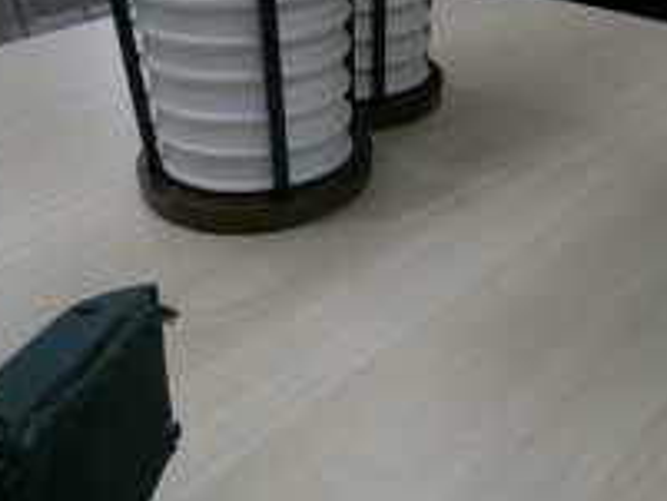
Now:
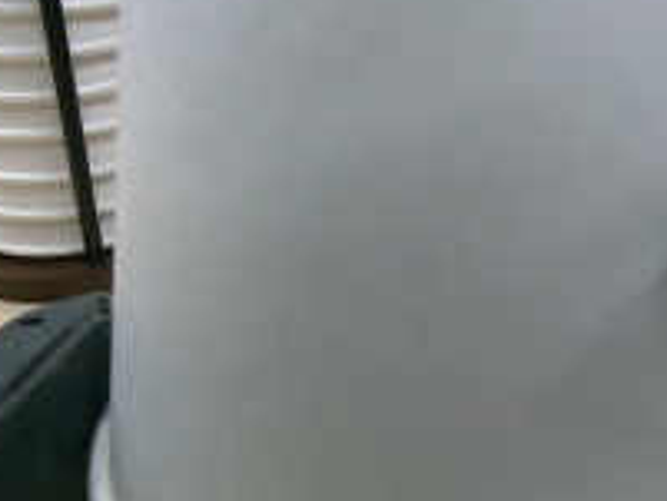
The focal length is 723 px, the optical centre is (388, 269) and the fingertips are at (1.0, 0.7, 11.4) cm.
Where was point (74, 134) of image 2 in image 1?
[274, 77]
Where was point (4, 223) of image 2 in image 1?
[204, 161]
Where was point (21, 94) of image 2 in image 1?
[228, 40]
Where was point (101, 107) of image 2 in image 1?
[299, 51]
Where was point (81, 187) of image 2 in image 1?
[275, 127]
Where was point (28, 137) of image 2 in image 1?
[231, 80]
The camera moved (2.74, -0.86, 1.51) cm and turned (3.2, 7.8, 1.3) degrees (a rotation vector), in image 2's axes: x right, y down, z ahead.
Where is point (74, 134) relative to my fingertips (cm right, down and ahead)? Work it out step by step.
Match in image 1: (274, 77)
Lens distortion: small
Corrected for the turn = (274, 77) rotated by (-3.2, -7.8, -1.3) degrees = (168, 118)
Shift in x = 168 − 74 = 94 px
Pixels from centre = 168 − 388 = -220 px
Depth = (focal length × move right − pixels from centre × move ahead) ÷ shift = (723 × 2.74 − (-220) × 1.51) ÷ 94 = (1981.02 − (-332.2)) ÷ 94 = 2313.22 ÷ 94 = 24.6 cm
Right of the camera = (x − centre x) × depth ÷ focal length = (74 − 388) × 24.6 ÷ 723 = -10.7 cm
Down from the camera = (y − centre y) × depth ÷ focal length = (134 − 269) × 24.6 ÷ 723 = -4.6 cm
From the fingertips = (right, down, depth) − fingertips = (-10.7, -4.6, 24.6) − (1.0, 0.7, 11.4) = (-11.7, -5.3, 13.2) cm
If I closed now, would that point be between the fingertips? no
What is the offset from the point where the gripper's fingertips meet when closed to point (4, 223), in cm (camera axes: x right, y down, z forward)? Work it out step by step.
Match in image 1: (204, 161)
Lens distortion: small
Corrected for the turn = (204, 161) rotated by (-3.2, -7.8, -1.3) degrees = (94, 204)
Shift in x = 94 − 4 = 90 px
Pixels from centre = 94 − 388 = -294 px
Depth = (focal length × move right − pixels from centre × move ahead) ÷ shift = (723 × 2.74 − (-294) × 1.51) ÷ 90 = (1981.02 − (-443.94)) ÷ 90 = 2424.96 ÷ 90 = 26.9 cm
Right of the camera = (x − centre x) × depth ÷ focal length = (4 − 388) × 26.9 ÷ 723 = -14.3 cm
Down from the camera = (y − centre y) × depth ÷ focal length = (223 − 269) × 26.9 ÷ 723 = -1.7 cm
From the fingertips = (right, down, depth) − fingertips = (-14.3, -1.7, 26.9) − (1.0, 0.7, 11.4) = (-15.3, -2.4, 15.5) cm
If I closed now, would that point be between the fingertips? no
